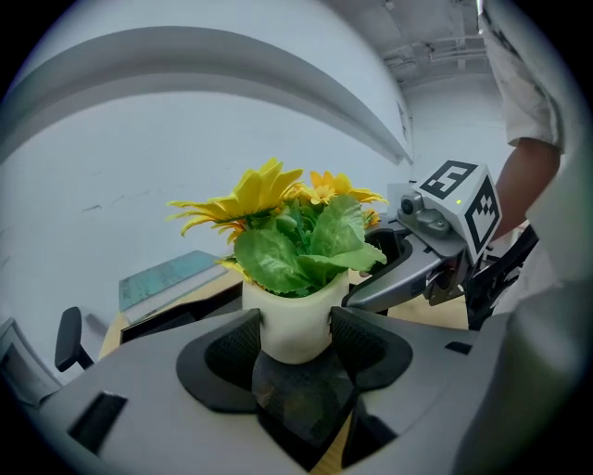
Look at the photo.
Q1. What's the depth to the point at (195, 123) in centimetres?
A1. 29.9cm.

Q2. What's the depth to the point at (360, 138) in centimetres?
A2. 86.6cm.

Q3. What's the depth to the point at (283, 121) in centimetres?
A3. 48.0cm.

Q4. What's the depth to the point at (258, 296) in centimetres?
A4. 9.4cm.

